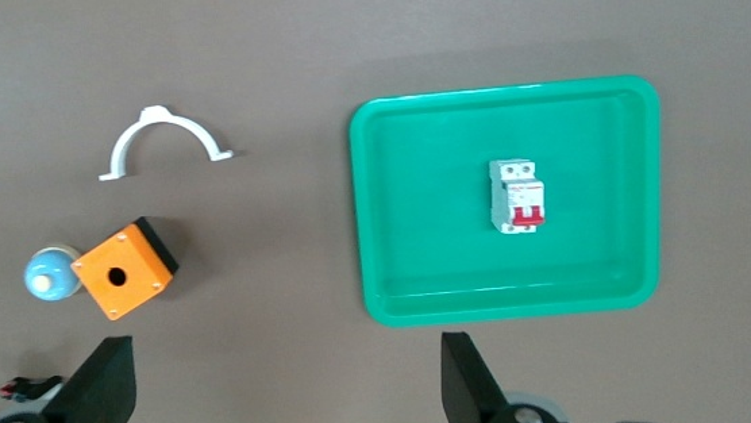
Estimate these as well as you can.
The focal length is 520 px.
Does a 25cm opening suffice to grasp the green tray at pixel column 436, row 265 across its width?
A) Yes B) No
B) No
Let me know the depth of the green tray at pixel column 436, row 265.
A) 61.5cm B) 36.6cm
A) 61.5cm
